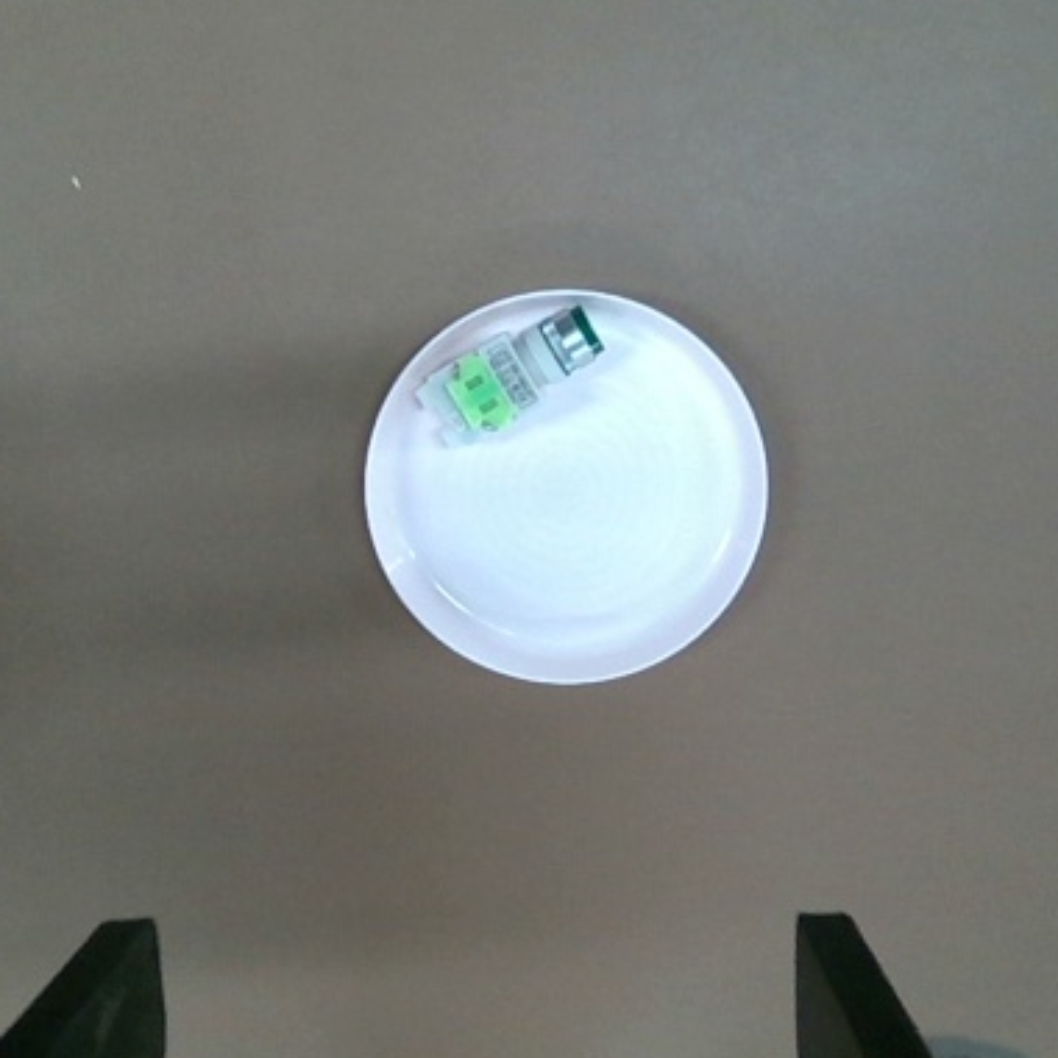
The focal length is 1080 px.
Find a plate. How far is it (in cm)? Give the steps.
Position in the image: (572, 547)
Opposite edges: (366, 487), (767, 487)
Apparent size = 767 - 366 = 401 px
Actual size ~ 18.6 cm
Depth = focal length * actual size / apparent size = 1080 * 18.6 / 401 = 50.1 cm
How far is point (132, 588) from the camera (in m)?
0.531
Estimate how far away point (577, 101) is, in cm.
46.8
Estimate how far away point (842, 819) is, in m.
0.551
